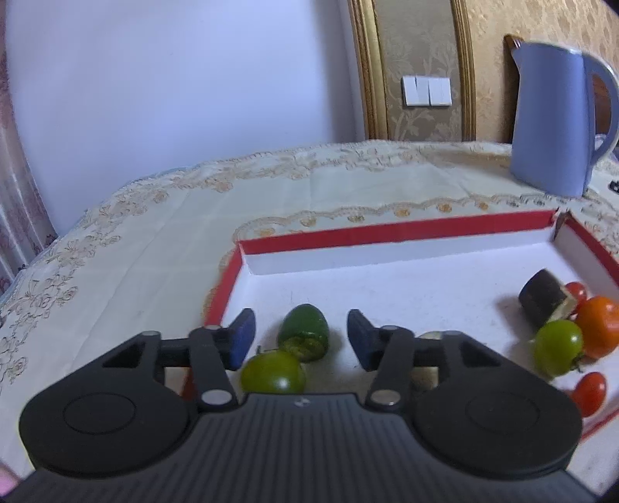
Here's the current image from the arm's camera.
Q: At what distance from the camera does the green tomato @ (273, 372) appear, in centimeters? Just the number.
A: 13.0
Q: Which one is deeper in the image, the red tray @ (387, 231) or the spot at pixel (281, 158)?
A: spot at pixel (281, 158)
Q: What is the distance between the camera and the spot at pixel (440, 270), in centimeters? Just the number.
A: 21.2
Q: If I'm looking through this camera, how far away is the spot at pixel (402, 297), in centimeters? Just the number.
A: 19.6
